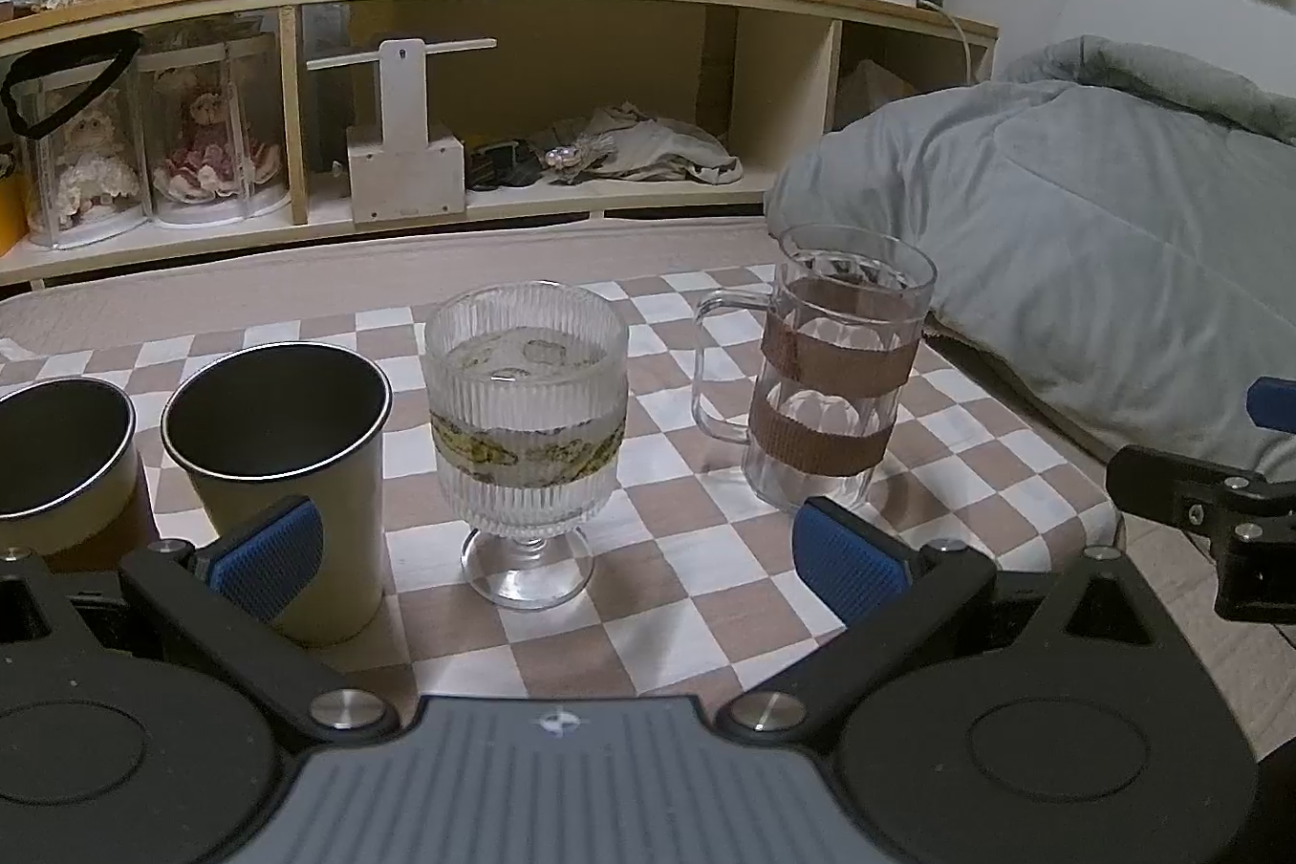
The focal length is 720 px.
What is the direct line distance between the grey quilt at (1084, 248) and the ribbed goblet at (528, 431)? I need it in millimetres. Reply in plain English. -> The grey quilt at (1084, 248) and the ribbed goblet at (528, 431) sit about 543 mm from each other.
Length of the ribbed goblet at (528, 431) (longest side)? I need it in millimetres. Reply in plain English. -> Lengthwise, the ribbed goblet at (528, 431) comes in at around 135 mm.
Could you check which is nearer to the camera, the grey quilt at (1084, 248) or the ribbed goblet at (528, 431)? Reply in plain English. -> Of the grey quilt at (1084, 248) and the ribbed goblet at (528, 431), the one in front from the camera's view is the ribbed goblet.
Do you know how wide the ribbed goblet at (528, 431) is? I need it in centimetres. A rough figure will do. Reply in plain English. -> The estimated width of the ribbed goblet at (528, 431) is 7 cm.
